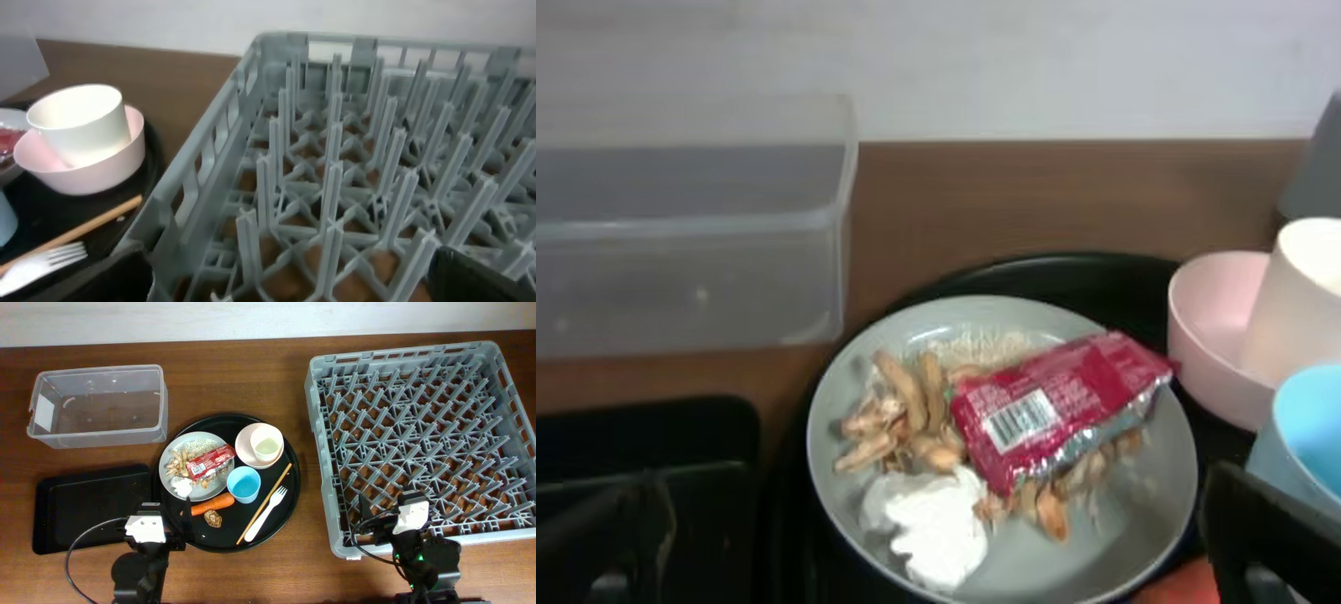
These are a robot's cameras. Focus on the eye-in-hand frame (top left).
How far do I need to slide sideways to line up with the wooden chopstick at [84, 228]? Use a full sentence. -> The TCP must translate sideways to align with the wooden chopstick at [84, 228], by 18.8 cm to the left.
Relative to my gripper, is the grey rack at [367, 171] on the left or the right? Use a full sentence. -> Relative to the gripper, the grey rack at [367, 171] is on the right.
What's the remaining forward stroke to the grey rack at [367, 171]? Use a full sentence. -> The grey rack at [367, 171] lies ahead of the gripper tips, along the gripper axis, by 22.5 cm.
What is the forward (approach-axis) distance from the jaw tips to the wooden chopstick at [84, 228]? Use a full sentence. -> Along the tool axis, the wooden chopstick at [84, 228] sits beyond the tool tip by 14.0 cm.
